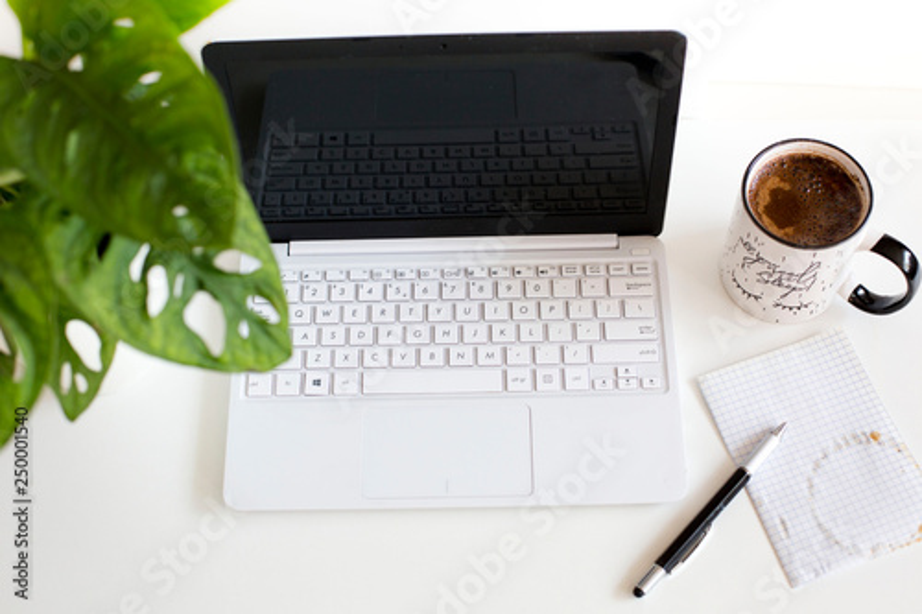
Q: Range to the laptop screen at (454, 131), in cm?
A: About 86.4 centimetres.
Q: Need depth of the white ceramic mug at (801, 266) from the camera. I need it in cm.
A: About 83.6 centimetres.
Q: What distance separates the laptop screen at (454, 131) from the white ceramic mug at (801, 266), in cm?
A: About 22.8 centimetres.
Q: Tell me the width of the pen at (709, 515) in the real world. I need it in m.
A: About 0.010 metres.
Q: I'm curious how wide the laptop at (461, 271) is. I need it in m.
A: About 0.299 metres.
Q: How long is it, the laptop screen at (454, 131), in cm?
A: About 27.1 centimetres.
